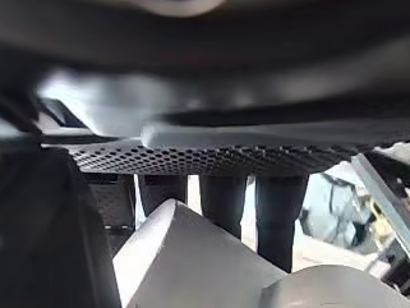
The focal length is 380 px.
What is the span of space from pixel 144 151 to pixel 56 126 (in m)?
0.026

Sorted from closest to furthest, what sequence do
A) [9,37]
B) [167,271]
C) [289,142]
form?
[9,37]
[289,142]
[167,271]

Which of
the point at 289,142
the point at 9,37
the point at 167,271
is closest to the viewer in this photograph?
the point at 9,37

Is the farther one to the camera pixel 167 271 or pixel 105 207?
pixel 105 207

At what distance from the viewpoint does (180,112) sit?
58 mm

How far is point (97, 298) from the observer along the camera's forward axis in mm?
63

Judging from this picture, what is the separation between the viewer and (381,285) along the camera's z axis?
0.109 metres

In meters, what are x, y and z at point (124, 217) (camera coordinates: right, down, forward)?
(-0.028, 0.022, 0.132)

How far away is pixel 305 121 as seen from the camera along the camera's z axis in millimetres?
63

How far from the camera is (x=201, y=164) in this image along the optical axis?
92 millimetres

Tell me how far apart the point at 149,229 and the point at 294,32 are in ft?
0.268

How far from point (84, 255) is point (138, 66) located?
31 mm

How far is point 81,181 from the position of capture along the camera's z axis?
0.063 meters

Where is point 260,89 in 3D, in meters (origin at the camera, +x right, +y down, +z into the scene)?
(0.008, -0.009, 0.055)

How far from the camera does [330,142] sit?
0.231 feet

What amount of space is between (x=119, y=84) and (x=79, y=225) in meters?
0.023

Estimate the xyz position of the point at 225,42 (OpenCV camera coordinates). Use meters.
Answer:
(0.003, -0.013, 0.051)

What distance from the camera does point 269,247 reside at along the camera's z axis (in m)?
0.139

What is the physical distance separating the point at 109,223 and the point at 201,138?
0.258 ft

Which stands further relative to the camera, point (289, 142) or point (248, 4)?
point (289, 142)

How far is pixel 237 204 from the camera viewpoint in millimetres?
127
